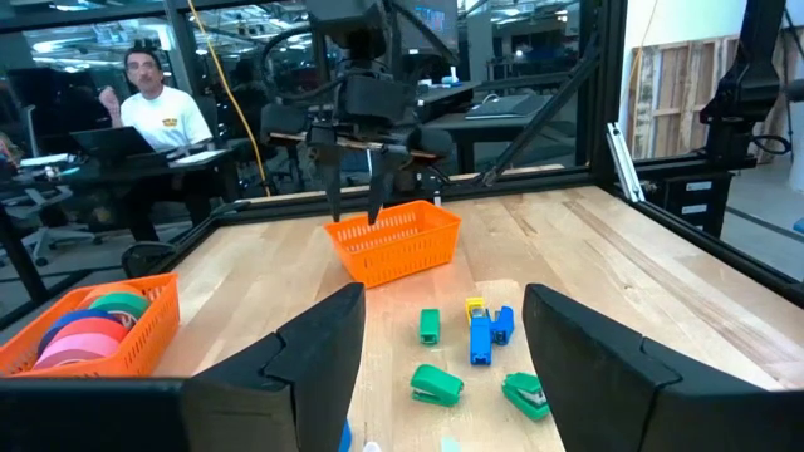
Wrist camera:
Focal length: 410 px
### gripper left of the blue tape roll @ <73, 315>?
no

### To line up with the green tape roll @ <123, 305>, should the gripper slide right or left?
left

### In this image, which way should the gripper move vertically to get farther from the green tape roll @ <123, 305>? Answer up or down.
up

